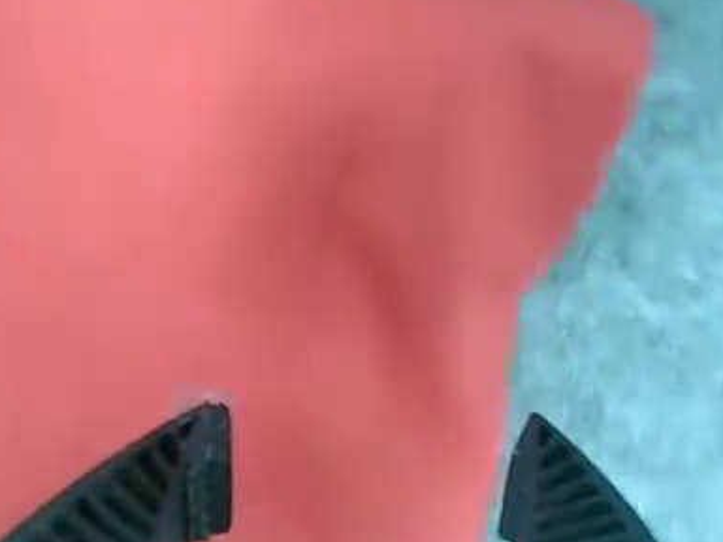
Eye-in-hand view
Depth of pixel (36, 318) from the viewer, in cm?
Pixel (36, 318) sits about 16.1 cm away.
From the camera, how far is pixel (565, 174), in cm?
That's 17.8 cm.
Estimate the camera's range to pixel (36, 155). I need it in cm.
Maybe 15.6 cm.
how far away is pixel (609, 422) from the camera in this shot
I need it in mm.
It's about 210 mm away.
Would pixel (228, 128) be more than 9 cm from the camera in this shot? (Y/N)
Y
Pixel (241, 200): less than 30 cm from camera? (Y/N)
Y
